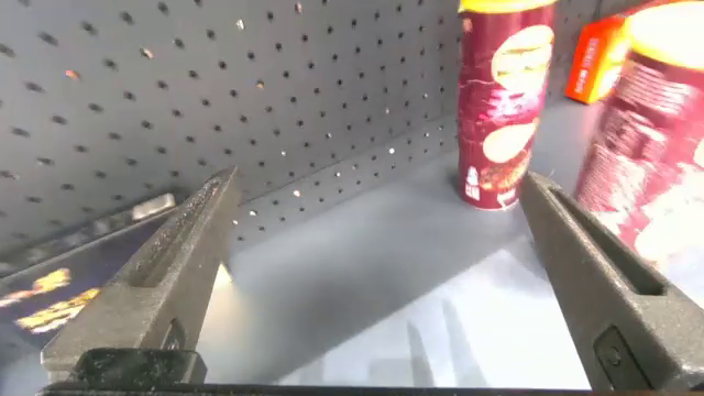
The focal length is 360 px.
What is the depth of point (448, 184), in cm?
42.8
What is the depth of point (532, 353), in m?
0.272
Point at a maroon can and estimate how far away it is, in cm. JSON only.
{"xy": [507, 26], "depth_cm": 26.9}
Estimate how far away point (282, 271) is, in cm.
36.5
